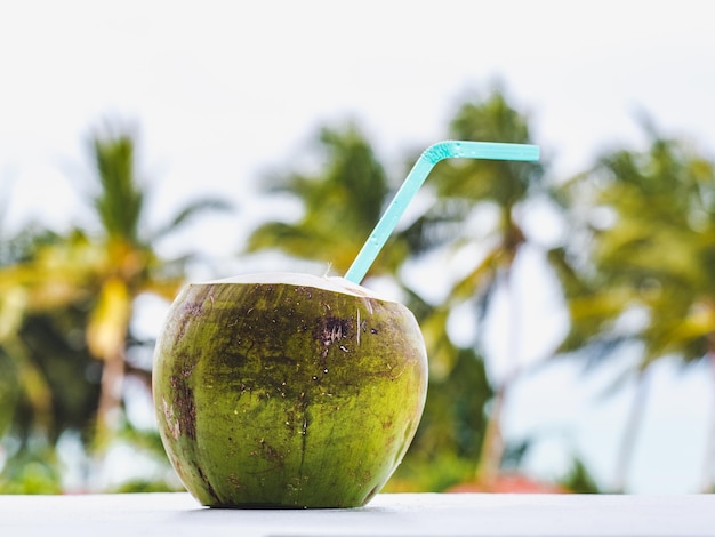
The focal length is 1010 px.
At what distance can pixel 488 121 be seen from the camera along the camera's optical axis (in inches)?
555

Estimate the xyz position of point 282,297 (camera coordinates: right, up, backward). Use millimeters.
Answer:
(-107, -42, -1444)

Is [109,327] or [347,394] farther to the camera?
[109,327]

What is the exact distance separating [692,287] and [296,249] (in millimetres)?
5503

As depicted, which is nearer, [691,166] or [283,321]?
[283,321]

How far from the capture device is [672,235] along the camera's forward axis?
43.5ft

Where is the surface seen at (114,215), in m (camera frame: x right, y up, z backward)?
(-3.43, 0.75, -14.22)

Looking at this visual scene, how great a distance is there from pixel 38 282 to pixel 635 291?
8793 millimetres

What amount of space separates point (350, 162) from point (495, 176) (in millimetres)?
2216

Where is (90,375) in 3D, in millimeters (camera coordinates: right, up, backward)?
(-4776, -1913, -18031)

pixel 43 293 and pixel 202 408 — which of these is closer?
pixel 202 408

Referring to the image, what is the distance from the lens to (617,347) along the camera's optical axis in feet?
51.1

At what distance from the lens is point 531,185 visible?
14.5m

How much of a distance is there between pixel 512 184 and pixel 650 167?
7.99ft

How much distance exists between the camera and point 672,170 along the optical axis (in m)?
15.0

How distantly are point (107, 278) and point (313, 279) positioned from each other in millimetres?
13363

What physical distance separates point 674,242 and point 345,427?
12400 millimetres

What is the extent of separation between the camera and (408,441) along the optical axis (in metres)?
1.58

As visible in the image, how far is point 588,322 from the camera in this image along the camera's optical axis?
14.2m

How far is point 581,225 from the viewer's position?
1501cm

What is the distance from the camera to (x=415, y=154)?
14375 mm
